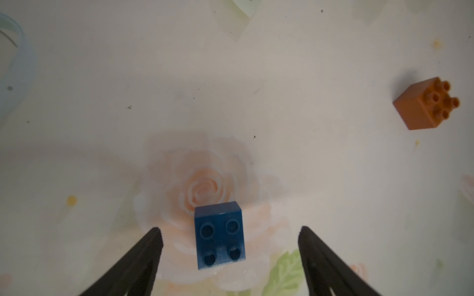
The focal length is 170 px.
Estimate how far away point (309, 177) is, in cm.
15.0
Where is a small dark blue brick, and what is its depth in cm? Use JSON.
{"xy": [218, 219], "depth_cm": 10.6}
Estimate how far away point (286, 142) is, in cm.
14.8
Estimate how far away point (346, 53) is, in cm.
16.3
